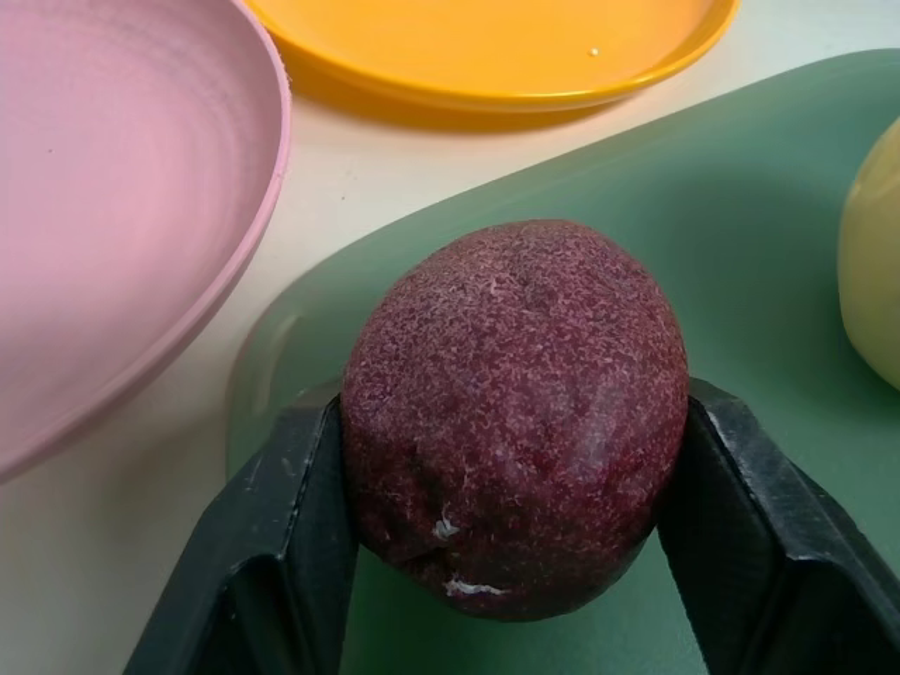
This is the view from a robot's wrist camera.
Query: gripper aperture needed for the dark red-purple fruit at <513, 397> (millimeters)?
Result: It's about 47 mm across.
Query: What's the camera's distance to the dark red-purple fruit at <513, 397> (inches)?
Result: Estimated at 2.7 in.
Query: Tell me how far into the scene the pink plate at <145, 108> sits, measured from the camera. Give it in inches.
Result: It's roughly 6.3 in from the lens.
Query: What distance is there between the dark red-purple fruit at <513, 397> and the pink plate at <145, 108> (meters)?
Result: My estimate is 0.153 m.
